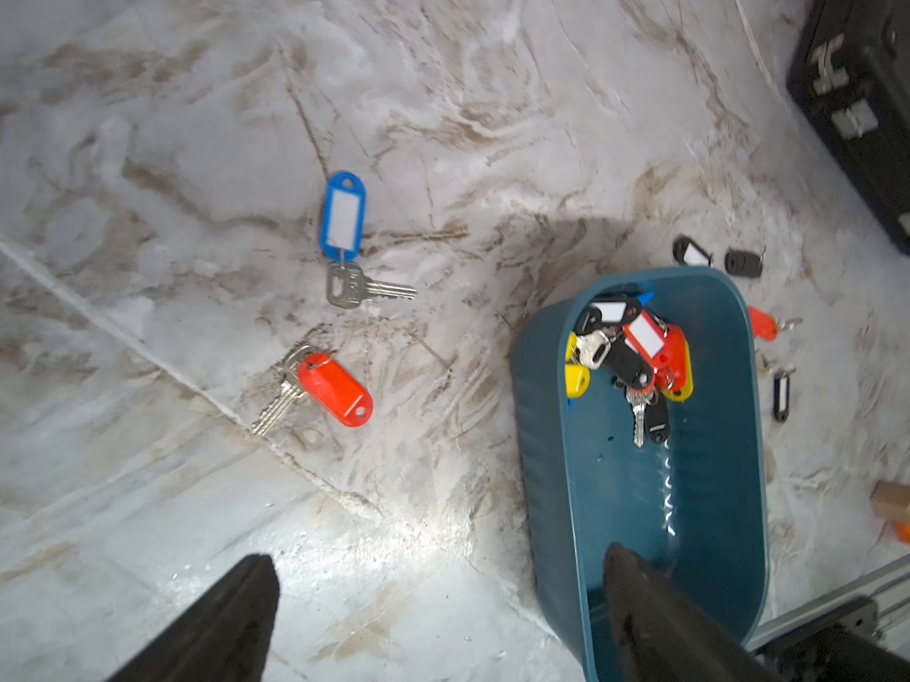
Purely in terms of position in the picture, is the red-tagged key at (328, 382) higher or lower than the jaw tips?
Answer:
Higher
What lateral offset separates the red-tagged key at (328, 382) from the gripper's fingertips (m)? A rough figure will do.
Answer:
left: 0.06
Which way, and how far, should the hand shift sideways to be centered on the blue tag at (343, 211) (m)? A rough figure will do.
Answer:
left: 0.05
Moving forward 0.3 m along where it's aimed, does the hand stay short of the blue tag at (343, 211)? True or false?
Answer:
False
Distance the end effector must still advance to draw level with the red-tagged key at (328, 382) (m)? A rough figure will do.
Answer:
0.12
